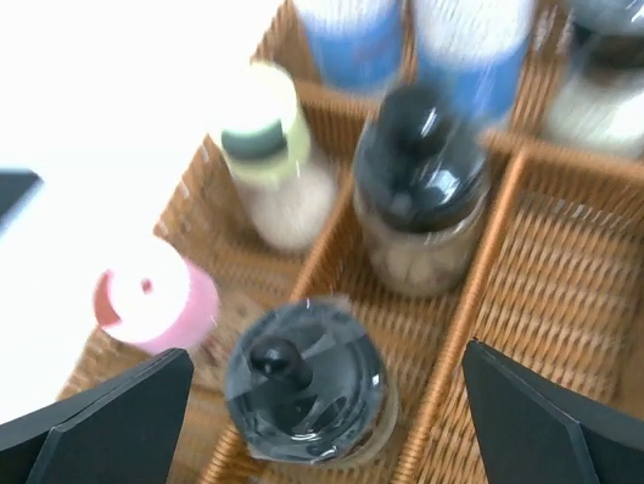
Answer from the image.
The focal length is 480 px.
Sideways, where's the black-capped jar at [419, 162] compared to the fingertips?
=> right: 3.7 cm
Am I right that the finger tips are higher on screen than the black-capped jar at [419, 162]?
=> no
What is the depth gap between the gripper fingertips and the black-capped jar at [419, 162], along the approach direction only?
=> 8.5 cm
